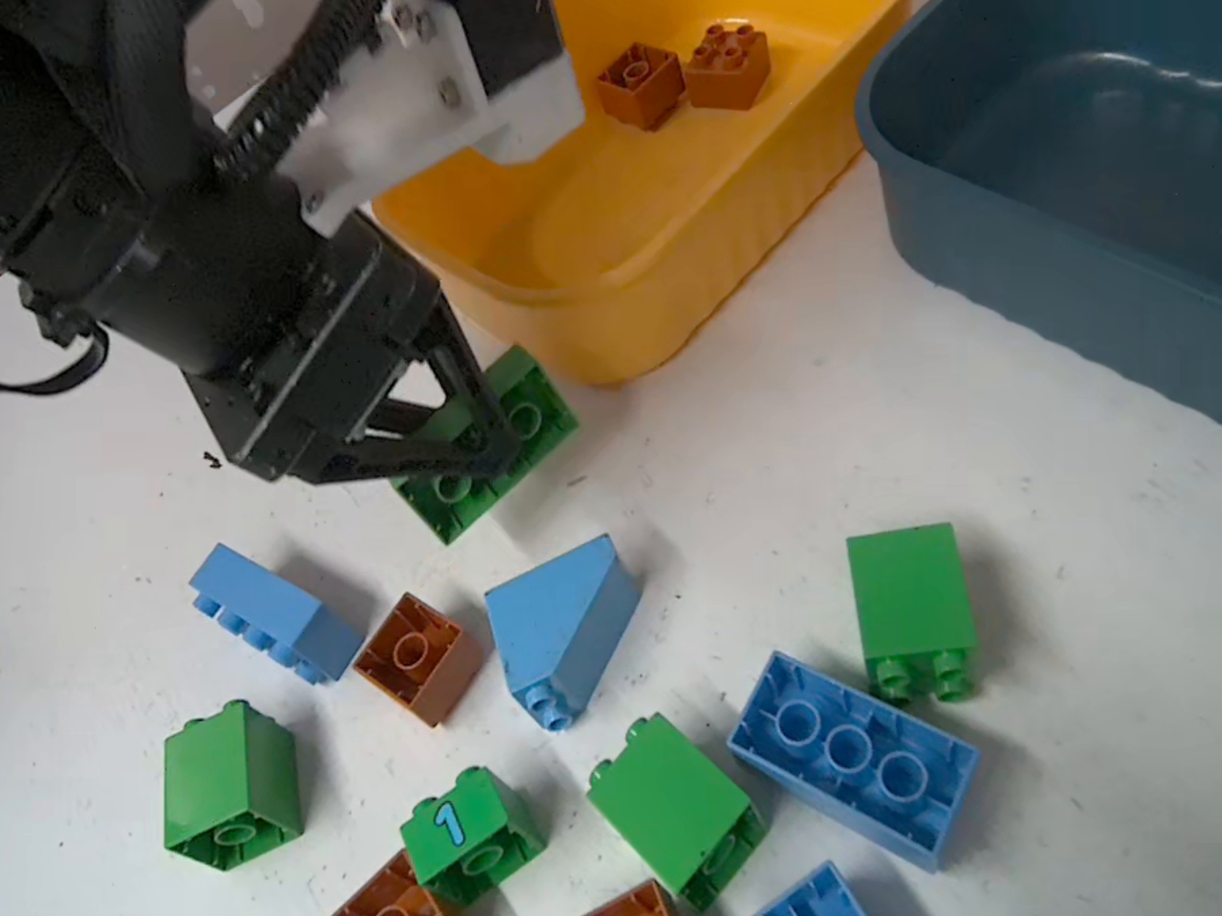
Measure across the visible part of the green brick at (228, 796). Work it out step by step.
Physical size ≈ 5.2 cm
Opposite edges: (220, 711), (236, 864)
Size in pixels = √((236 - 220)² + (864 - 711)²) = 154 px
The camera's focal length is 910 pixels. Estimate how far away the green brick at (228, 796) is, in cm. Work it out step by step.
Distance = focal length × physical size / size in pixels = 910 × 5.2 / 154 = 30.7 cm
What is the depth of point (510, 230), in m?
0.456
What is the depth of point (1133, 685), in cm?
26.9
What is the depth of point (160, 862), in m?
0.334
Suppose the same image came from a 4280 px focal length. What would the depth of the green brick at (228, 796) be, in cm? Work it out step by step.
Distance = focal length × physical size / size in pixels = 4280 × 5.2 / 154 = 144.5 cm
